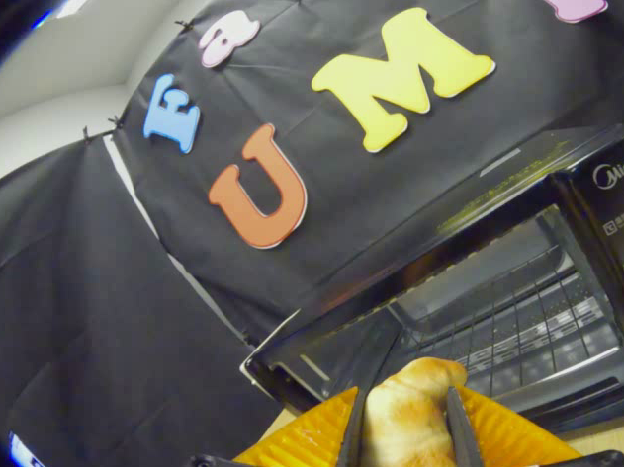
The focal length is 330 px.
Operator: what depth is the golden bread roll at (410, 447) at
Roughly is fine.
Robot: 8 cm
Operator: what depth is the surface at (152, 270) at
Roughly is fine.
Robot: 100 cm
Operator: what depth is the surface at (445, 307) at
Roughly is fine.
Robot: 38 cm
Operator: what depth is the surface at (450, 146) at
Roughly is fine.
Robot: 59 cm
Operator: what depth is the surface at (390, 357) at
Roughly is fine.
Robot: 32 cm
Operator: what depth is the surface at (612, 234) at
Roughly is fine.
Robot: 10 cm
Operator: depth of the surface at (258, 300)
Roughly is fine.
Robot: 97 cm
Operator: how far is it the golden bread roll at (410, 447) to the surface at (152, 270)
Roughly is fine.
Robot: 109 cm
